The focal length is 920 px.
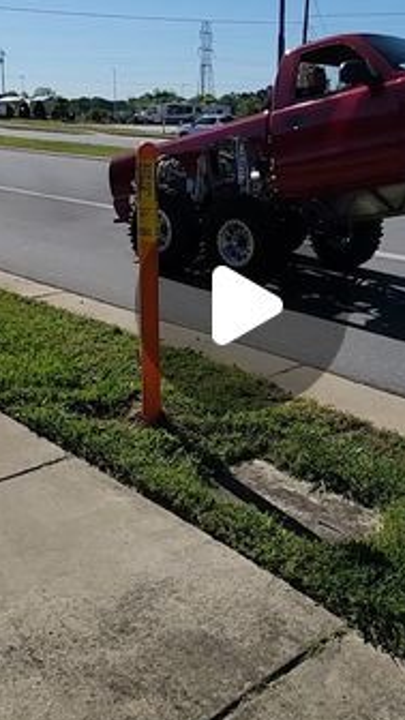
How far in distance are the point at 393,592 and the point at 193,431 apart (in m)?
1.61

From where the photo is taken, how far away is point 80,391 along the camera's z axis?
4843 mm

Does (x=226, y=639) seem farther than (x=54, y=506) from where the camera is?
No

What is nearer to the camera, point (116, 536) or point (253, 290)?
point (116, 536)

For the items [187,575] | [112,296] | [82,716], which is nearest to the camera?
[82,716]

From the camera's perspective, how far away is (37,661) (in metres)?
2.74

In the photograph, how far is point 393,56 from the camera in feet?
22.8

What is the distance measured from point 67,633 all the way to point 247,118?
238 inches

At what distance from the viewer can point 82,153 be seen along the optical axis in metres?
25.9

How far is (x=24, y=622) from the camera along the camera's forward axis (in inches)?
115

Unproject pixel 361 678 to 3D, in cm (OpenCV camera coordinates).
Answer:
(45, 89, 263)

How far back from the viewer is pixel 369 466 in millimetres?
3957

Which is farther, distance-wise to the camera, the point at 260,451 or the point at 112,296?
the point at 112,296

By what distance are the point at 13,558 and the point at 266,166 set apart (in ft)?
17.3

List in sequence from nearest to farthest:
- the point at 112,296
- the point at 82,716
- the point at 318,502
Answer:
1. the point at 82,716
2. the point at 318,502
3. the point at 112,296

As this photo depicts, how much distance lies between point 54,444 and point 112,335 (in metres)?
1.95

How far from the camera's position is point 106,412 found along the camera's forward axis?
463 cm

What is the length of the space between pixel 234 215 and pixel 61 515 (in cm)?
478

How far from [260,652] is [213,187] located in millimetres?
6073

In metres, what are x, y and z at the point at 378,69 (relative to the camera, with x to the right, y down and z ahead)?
(1.33, -2.21, 6.83)

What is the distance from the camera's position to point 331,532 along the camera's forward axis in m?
3.47

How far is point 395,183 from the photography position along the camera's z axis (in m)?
6.92

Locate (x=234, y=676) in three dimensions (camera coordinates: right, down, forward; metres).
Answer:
(0.09, 0.89, 2.65)
